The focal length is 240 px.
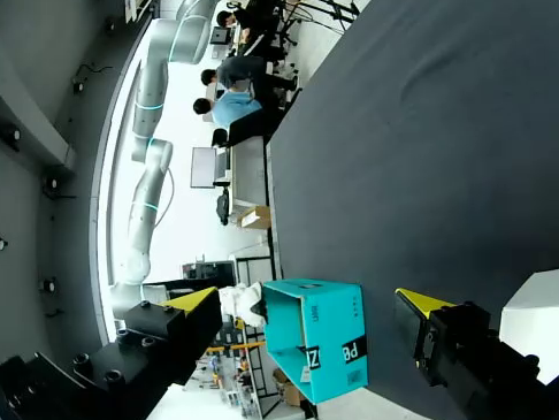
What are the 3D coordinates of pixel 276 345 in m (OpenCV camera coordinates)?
(-0.023, 0.515, 0.823)

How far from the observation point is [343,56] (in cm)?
56.6

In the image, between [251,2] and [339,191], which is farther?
[251,2]

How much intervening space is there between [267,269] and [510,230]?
132.80 inches

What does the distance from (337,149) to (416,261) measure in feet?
1.22

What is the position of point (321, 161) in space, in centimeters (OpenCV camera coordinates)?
(12.6, -14.6, 71.8)

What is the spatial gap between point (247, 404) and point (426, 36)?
4.00m

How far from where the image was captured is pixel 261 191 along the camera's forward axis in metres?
3.58

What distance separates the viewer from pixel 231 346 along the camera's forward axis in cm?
247.1

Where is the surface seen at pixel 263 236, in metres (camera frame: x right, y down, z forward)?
(-0.225, 0.378, 3.470)

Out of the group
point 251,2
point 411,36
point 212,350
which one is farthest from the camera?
point 251,2

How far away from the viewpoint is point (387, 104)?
0.43 meters

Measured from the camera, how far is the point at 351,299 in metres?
0.52

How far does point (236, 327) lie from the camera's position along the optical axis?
8.839 feet

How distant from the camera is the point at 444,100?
0.980 ft

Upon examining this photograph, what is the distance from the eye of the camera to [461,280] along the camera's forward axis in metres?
0.28

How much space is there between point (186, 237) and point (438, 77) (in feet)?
10.75

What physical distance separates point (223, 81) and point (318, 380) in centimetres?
309.2

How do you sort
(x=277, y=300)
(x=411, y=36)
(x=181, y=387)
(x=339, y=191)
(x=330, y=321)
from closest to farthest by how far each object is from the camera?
1. (x=411, y=36)
2. (x=330, y=321)
3. (x=339, y=191)
4. (x=277, y=300)
5. (x=181, y=387)

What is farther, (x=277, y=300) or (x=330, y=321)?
(x=277, y=300)

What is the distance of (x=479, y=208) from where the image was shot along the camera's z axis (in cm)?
26.0

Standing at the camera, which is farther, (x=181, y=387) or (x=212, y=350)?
(x=181, y=387)

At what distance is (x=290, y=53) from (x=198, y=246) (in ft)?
10.04
